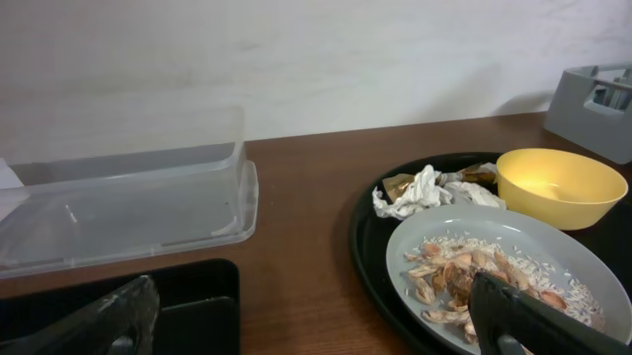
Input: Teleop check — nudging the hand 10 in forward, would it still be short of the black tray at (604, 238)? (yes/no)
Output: No.
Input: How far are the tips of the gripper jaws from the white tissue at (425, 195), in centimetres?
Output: Roughly 29.6 cm.
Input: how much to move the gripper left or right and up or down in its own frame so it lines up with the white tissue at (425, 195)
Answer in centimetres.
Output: 12.3 cm right, 10.6 cm down.
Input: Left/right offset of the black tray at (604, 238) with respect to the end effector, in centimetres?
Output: 30.5 cm right.
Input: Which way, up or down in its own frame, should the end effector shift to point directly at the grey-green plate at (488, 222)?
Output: Down.
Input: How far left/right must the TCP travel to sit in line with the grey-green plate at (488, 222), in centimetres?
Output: 18.7 cm right.
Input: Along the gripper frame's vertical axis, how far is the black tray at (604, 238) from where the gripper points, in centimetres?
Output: 13.3 cm down.
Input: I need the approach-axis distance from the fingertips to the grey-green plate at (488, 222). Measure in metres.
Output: Roughly 0.221 m.
